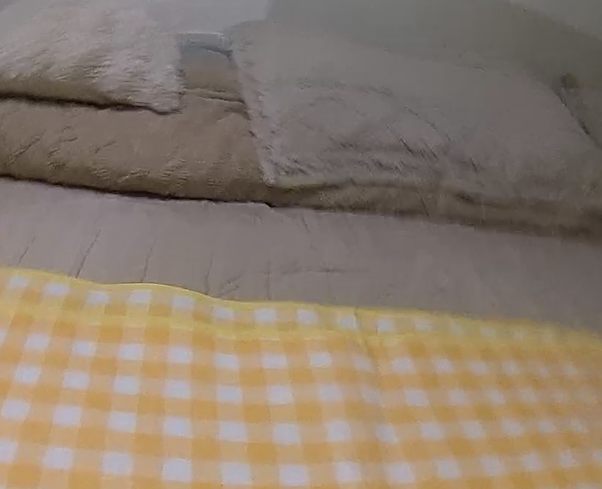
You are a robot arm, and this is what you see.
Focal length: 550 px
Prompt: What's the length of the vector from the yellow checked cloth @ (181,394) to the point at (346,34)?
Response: around 908 mm

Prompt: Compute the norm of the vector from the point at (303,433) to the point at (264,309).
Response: around 157 mm

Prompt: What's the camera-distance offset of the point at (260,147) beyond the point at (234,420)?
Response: around 388 mm

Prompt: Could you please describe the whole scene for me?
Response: A yellow and white checked cloth with a plain yellow band near its edge lies across the front of the view. Behind it are layers of soft beige and brown fabric that look like bedding or covers. Two fluffy, pale pieces that resemble cushions or throws rest on top of them towards the back.

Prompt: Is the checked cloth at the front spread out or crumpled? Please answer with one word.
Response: Spread

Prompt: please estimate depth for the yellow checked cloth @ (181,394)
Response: around 382 mm

